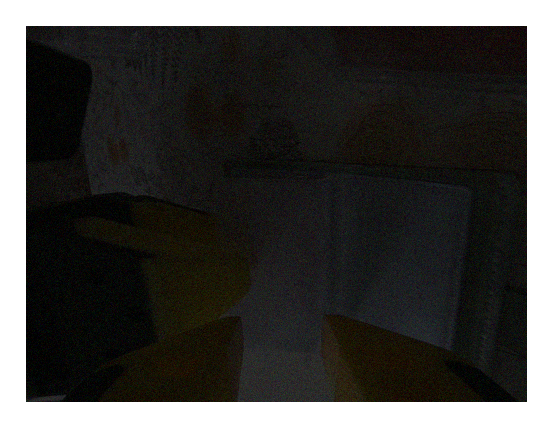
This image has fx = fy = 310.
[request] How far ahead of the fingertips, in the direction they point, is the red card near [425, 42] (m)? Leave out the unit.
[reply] 0.040
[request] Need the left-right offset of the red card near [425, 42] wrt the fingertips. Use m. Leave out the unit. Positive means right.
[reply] +0.046
